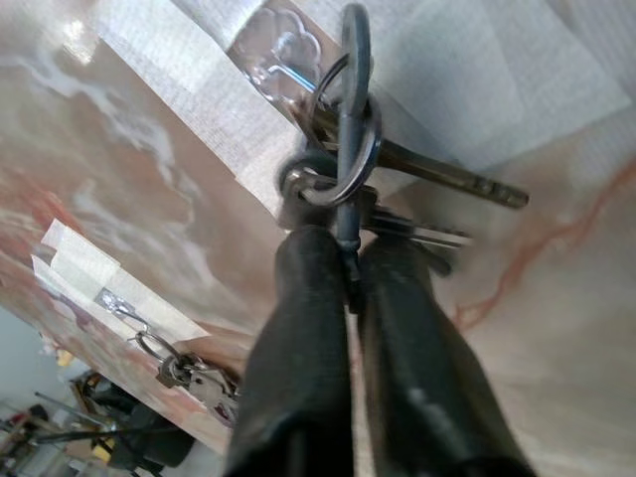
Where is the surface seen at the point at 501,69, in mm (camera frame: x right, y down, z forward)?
(36, -33, 79)

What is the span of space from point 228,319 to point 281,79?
0.452ft

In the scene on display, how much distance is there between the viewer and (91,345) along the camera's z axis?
34.4 centimetres

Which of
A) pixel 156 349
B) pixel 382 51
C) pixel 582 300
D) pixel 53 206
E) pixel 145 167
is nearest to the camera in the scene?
pixel 382 51

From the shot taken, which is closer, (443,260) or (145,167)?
(443,260)

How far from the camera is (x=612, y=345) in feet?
0.381

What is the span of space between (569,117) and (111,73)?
0.422 ft

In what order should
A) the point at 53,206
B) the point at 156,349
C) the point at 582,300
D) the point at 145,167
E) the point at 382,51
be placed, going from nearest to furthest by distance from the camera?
the point at 382,51 → the point at 582,300 → the point at 145,167 → the point at 53,206 → the point at 156,349

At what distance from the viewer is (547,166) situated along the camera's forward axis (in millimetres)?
88

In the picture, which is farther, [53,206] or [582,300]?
[53,206]

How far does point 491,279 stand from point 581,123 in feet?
0.166

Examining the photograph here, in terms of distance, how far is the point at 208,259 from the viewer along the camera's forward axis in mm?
178

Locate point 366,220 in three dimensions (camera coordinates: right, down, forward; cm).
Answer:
(1.2, -0.5, 10.5)

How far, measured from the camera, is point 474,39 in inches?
3.06

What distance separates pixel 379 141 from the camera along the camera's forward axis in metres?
0.091

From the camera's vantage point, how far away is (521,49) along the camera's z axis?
76 millimetres

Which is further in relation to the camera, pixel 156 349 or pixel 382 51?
pixel 156 349

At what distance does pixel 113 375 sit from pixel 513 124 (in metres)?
0.420

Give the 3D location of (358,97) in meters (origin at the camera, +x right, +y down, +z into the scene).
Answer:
(0.008, -0.030, 0.087)

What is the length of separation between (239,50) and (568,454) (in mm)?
194

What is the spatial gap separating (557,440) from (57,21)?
0.764ft

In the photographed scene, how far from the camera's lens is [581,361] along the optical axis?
125mm

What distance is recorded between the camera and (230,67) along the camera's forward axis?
4.33 inches
